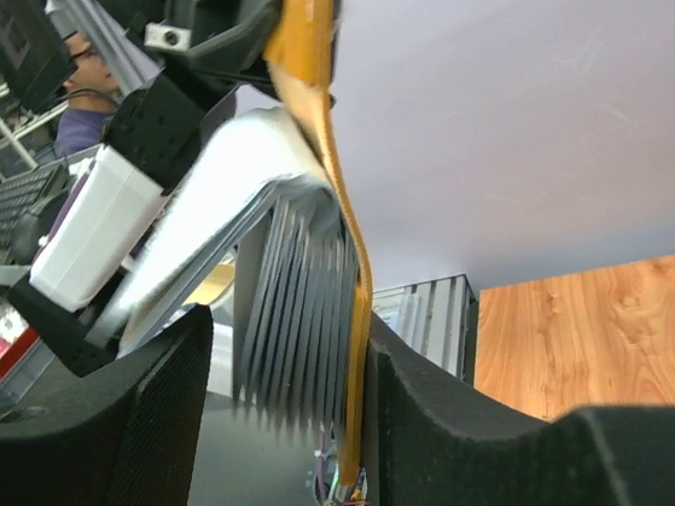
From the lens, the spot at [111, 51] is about 0.642 metres away.
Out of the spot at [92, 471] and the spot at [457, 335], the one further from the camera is the spot at [457, 335].
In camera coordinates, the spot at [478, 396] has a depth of 0.084 metres.
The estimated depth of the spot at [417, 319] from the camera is 0.720 metres.
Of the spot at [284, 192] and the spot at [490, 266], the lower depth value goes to the spot at [284, 192].
